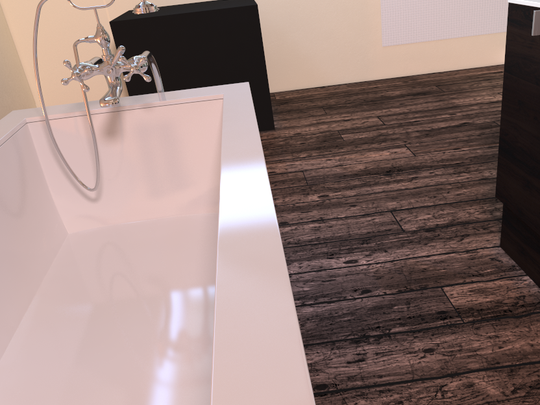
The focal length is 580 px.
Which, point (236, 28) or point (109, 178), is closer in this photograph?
point (109, 178)

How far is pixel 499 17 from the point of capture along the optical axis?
4.67m

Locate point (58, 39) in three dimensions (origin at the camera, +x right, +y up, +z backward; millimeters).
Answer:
(-1626, 1252, -4521)

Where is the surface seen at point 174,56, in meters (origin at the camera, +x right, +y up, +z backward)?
(-0.58, 0.89, -3.55)

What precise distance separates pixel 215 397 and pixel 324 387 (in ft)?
3.33

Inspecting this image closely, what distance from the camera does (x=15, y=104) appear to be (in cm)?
429

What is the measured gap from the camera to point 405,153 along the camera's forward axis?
309 cm

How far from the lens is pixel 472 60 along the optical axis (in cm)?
481

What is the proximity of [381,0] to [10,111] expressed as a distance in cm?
291

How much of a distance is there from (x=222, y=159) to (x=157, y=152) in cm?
70

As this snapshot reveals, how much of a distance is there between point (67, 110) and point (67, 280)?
594 mm

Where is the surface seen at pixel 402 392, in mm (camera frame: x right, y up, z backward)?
(345, -493, -1468)

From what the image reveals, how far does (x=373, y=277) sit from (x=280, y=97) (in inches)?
113

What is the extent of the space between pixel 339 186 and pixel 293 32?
2.26 m

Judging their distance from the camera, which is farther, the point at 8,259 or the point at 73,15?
the point at 73,15

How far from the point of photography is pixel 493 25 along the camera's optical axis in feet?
15.4

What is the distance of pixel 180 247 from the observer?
171 cm

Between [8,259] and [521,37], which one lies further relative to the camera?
[521,37]

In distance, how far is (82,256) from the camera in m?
1.73

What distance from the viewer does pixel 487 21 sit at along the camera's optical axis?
4.68m

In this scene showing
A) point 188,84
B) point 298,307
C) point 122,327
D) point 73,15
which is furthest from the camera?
point 73,15

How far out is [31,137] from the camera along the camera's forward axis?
73.1 inches

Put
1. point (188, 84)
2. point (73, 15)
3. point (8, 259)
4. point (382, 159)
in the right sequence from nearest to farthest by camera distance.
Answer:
point (8, 259), point (382, 159), point (188, 84), point (73, 15)
